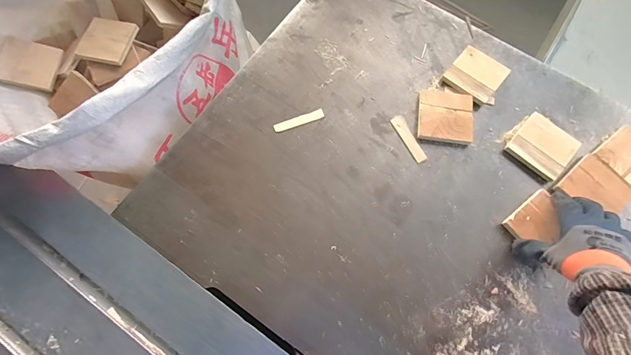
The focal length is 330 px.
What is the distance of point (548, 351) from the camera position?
465 mm

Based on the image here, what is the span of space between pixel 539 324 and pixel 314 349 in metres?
0.33

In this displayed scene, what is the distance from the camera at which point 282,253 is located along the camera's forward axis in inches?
19.52

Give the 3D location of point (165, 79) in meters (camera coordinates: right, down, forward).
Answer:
(-0.253, -0.165, 0.551)

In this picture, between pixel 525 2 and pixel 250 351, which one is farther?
pixel 525 2

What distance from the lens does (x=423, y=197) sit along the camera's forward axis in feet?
1.73

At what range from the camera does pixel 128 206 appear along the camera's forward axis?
20.57 inches

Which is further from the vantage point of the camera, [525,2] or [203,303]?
[525,2]

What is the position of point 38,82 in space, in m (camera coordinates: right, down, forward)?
(-0.531, -0.182, 0.626)

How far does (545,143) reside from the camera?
1.764 ft

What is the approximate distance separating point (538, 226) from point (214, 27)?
700 mm

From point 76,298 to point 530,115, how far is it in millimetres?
788

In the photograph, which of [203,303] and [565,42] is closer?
[203,303]

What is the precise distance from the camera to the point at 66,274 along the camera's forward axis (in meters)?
0.49

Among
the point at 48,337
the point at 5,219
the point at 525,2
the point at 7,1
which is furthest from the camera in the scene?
the point at 525,2

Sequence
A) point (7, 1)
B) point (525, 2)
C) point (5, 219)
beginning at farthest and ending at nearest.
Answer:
1. point (525, 2)
2. point (7, 1)
3. point (5, 219)

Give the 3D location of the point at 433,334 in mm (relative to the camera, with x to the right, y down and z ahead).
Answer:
(168, 224, 468)

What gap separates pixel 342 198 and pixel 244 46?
0.45 m

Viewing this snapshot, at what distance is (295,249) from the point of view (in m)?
0.50

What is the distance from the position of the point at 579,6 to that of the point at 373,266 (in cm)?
67.4

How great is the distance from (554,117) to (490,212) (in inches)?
8.66

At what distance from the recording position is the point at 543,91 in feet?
1.94

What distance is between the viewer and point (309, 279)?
1.593 feet
